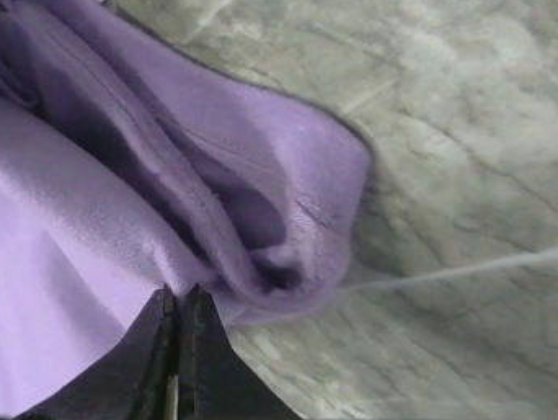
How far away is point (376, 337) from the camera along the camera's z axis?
166 mm

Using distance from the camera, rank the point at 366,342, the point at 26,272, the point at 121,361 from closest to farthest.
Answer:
the point at 121,361 < the point at 366,342 < the point at 26,272

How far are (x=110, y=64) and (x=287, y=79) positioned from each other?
0.179 ft

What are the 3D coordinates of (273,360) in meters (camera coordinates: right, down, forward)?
(-0.002, 0.046, 0.196)

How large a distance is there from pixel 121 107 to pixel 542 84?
0.097 meters

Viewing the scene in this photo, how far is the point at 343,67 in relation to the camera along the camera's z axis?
0.446 ft

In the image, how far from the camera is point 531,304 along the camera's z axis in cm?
13.6

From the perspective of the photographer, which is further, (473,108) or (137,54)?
(137,54)

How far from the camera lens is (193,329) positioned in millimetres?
116

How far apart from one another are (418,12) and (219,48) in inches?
1.98

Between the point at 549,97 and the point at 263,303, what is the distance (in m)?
0.071

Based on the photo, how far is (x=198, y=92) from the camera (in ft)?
0.521

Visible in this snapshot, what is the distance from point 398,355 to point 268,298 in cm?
4.0

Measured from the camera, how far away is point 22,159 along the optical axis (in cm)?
15.1

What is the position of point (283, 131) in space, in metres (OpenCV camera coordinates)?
(0.001, -0.018, 0.148)

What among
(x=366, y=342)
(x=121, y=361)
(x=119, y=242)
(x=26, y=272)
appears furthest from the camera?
(x=26, y=272)

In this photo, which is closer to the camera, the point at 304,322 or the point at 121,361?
the point at 121,361

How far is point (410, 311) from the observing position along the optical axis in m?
0.155

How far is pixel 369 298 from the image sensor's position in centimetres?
16.1

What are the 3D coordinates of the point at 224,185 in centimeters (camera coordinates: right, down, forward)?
(-1.4, -0.6, 16.5)

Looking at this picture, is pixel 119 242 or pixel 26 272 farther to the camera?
pixel 26 272

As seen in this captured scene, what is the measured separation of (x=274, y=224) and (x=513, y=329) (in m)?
0.058

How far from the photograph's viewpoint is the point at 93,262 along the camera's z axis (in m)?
0.158
